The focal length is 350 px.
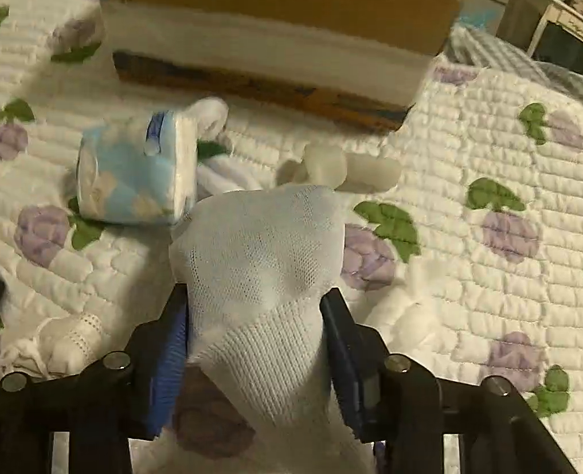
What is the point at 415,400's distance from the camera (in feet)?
0.224

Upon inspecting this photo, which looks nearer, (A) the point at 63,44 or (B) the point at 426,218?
(B) the point at 426,218

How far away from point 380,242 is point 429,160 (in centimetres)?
8.0

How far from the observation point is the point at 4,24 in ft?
0.758

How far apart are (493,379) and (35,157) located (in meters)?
0.281

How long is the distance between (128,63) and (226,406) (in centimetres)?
22.3

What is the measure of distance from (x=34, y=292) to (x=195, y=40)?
174 millimetres

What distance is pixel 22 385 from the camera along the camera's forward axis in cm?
6.1

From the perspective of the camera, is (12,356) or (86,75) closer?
(12,356)

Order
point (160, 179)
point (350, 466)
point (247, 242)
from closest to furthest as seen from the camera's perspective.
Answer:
point (350, 466) < point (247, 242) < point (160, 179)

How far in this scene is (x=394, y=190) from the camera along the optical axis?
21.8 centimetres

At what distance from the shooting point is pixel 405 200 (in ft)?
0.703

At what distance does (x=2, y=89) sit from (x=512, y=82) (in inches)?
18.43

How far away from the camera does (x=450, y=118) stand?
24.8cm

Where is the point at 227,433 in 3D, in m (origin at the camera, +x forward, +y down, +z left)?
(0.137, 0.088, 0.026)

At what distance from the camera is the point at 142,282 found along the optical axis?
0.161 m

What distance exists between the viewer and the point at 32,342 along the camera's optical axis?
11.7cm

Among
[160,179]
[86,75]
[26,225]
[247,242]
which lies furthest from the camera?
[86,75]

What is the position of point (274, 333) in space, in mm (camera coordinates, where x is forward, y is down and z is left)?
(98, 27, 4)

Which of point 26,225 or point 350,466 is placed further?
point 26,225

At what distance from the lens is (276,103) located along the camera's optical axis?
0.743ft

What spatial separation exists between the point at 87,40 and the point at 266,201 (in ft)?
0.844

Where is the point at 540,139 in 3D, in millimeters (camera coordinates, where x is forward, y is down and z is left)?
(227, -72, -206)
